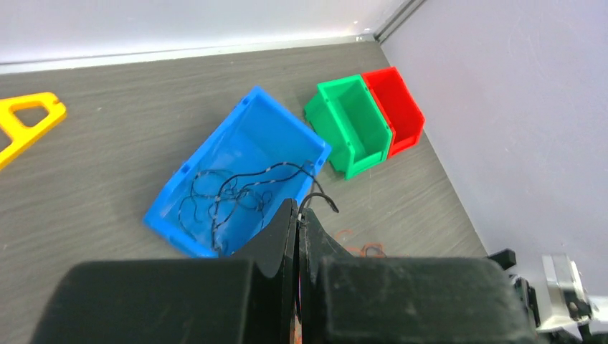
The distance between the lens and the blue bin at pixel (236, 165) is 52.3 cm.
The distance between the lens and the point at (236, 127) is 51.1 cm.
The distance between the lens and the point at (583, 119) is 58.4 cm.
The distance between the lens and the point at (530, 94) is 63.9 cm.
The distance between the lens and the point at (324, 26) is 71.1 cm.
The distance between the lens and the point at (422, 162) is 75.3 cm.
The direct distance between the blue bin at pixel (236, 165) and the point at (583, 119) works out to 65.5 cm.
